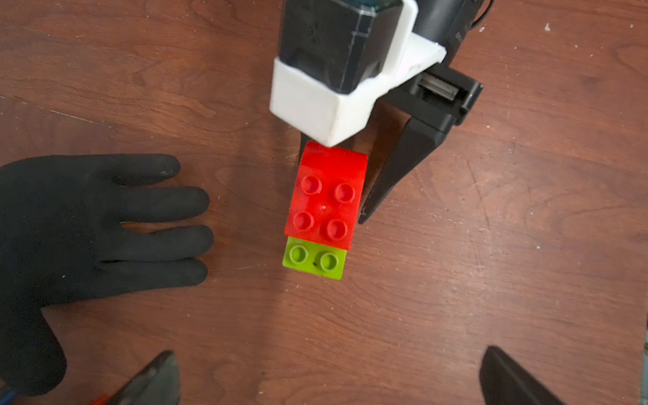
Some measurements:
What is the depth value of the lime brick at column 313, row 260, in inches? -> around 6.9 in
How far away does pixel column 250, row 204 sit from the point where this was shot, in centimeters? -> around 24.7 cm
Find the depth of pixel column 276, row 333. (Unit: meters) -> around 0.238 m
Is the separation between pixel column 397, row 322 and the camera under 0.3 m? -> yes
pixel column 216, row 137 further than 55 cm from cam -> no
